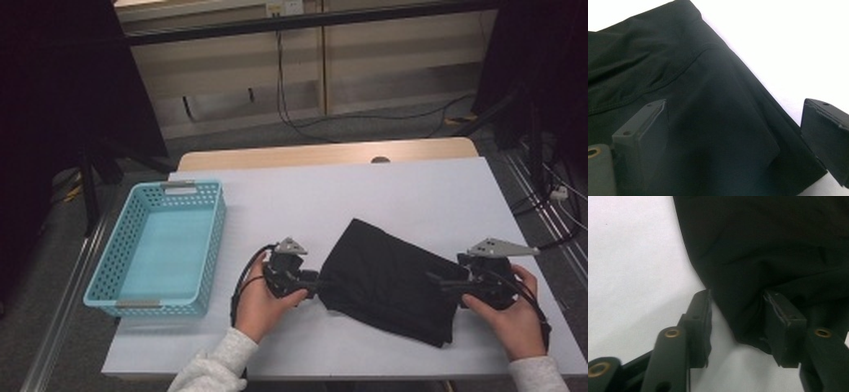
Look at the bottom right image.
### which is deeper point x=617, y=343 or point x=823, y=339
Reply in plain English.
Of point x=617, y=343 and point x=823, y=339, the one farther from the camera is point x=617, y=343.

### How far does point x=638, y=315 lie from the point of view of this shot? Reply in plain English.
From the viewpoint of this photo, point x=638, y=315 is 4.1 inches away.

### Between point x=794, y=350 and point x=656, y=332, which is nearer the lens? Reply in plain English.
Between point x=656, y=332 and point x=794, y=350, the one closer to the camera is point x=794, y=350.

